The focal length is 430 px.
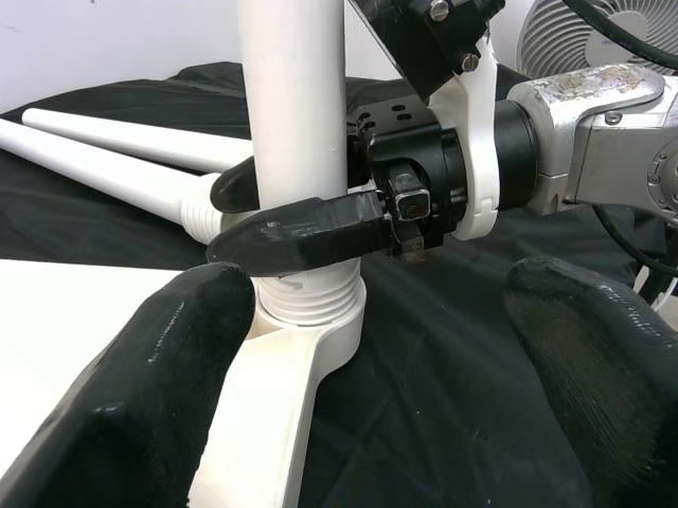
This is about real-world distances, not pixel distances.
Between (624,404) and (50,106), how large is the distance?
0.529m

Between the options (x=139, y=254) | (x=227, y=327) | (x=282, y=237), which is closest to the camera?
(x=227, y=327)

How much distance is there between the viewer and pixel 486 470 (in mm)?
175

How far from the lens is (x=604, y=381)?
2.65 inches

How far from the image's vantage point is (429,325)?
0.235 metres

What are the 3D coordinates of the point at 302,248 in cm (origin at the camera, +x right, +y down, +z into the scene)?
(-1.4, -0.1, 15.6)

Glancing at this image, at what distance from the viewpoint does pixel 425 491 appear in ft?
0.548

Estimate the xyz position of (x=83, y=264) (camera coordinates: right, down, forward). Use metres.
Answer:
(-0.154, 0.008, 0.255)

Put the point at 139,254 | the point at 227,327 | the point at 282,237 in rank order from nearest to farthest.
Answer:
the point at 227,327 < the point at 282,237 < the point at 139,254

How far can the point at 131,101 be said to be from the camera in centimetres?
46.8

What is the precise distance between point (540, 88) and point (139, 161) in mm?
258

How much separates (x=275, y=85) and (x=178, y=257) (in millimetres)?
145

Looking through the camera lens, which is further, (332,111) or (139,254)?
(139,254)

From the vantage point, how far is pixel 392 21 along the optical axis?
0.442ft

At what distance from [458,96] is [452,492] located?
151 mm

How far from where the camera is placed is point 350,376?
0.209m

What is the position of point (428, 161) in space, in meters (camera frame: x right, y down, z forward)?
(0.033, -0.034, 0.164)

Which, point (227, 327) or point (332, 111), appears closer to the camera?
point (227, 327)

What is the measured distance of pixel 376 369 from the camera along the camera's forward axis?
21.2cm

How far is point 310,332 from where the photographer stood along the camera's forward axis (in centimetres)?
19.1

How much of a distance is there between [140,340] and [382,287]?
201mm

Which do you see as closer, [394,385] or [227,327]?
[227,327]

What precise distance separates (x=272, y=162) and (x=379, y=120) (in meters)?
0.048
